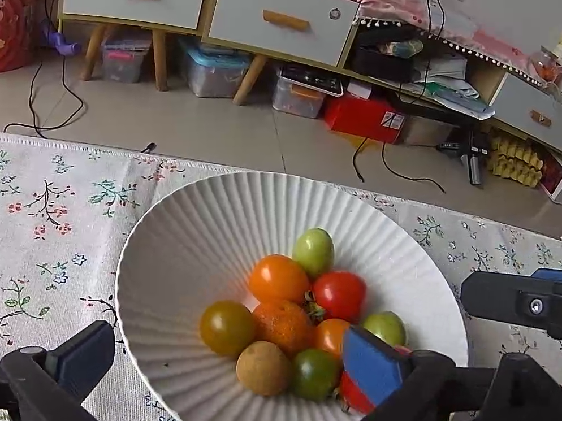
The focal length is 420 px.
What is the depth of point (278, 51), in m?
1.034
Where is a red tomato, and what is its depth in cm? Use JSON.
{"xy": [340, 293], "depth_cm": 23.7}
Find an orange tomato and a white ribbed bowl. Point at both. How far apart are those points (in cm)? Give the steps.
Orange tomato: at (277, 278), depth ≈ 24.3 cm
White ribbed bowl: at (192, 252), depth ≈ 25.0 cm
Offset across the image ≈ 5.2 cm
Depth offset = 25.0 - 24.3 = 0.7 cm
Total distance = √(offset across the image² + depth offset²) = √(5.2² + 0.7²) = 5.2 cm
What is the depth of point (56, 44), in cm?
101.0
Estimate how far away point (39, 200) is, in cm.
28.7
